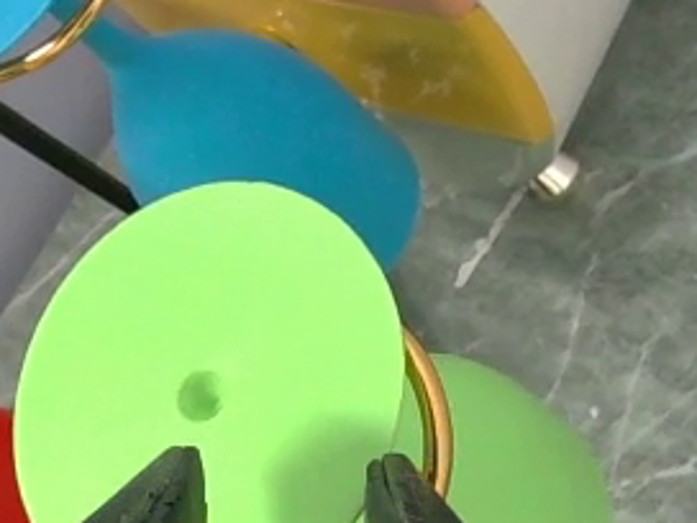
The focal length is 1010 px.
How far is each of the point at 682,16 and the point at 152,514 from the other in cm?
44.2

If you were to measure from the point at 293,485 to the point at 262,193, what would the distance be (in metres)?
0.05

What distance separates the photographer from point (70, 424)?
177 millimetres

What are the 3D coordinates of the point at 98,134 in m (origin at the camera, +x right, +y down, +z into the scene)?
(-0.171, -0.086, 0.696)

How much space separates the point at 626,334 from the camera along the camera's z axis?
442 millimetres

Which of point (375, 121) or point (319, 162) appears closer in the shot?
point (319, 162)

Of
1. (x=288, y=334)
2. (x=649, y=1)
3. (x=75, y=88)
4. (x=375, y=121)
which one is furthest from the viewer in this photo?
(x=75, y=88)

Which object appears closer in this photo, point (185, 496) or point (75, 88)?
point (185, 496)

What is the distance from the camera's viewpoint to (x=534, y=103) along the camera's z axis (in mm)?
366

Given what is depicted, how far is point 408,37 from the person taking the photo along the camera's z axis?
1.152ft

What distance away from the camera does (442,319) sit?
19.24 inches

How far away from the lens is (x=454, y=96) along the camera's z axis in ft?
1.25

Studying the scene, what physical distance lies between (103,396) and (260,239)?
3.9 cm

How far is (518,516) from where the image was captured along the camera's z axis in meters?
0.24

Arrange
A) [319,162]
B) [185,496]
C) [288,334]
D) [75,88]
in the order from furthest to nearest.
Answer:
[75,88], [319,162], [288,334], [185,496]

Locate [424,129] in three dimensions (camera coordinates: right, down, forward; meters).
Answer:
(0.031, -0.055, 0.430)

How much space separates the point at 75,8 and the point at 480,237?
294 millimetres

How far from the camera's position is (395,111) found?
42.0cm

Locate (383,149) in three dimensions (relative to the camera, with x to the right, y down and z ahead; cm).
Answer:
(1.1, -3.7, 34.4)

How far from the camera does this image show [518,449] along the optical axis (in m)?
0.24

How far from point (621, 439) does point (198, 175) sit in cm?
22.7

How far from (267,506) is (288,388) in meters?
0.02
